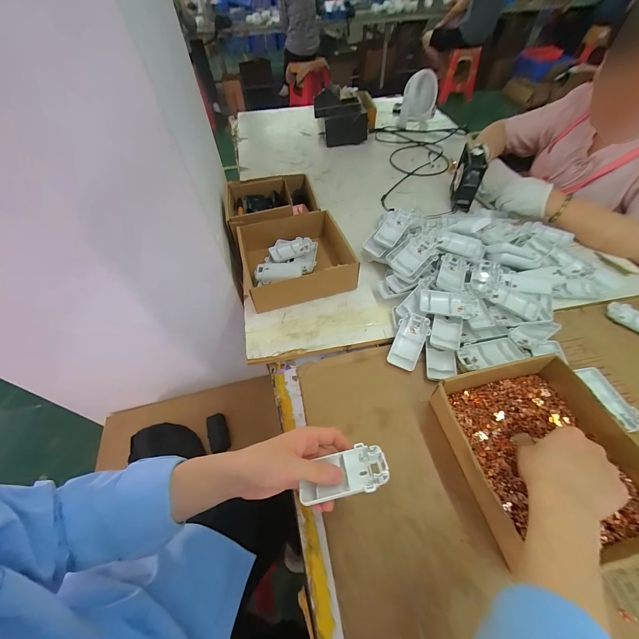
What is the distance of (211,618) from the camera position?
382 millimetres

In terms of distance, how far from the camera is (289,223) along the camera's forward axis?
0.614 m

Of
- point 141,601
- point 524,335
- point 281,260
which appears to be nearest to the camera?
point 141,601

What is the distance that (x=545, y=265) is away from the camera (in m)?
0.538

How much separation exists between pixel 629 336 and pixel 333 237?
552 mm

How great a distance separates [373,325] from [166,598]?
0.490 meters

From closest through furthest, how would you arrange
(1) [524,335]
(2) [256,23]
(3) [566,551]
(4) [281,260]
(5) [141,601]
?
(3) [566,551] < (5) [141,601] < (1) [524,335] < (4) [281,260] < (2) [256,23]

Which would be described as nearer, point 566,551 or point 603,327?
point 566,551

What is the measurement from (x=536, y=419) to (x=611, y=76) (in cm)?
80.1

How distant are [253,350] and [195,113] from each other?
667mm

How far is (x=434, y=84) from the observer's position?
922mm

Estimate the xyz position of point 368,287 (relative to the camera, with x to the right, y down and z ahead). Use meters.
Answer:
(0.098, -0.064, 0.568)

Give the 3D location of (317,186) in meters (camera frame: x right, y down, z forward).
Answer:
(-0.004, -0.372, 0.793)

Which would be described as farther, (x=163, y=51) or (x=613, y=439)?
(x=163, y=51)

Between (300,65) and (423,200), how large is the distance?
1.812m

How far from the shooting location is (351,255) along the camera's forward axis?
2.022ft

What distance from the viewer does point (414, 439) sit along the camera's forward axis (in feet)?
1.308

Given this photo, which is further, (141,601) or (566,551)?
(141,601)

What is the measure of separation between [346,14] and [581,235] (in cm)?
222.1

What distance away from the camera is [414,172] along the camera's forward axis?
81.9 cm

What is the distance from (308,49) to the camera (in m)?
1.722

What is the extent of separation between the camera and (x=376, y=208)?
74.6 cm

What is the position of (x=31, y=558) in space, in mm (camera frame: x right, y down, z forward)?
(-259, 215, 255)
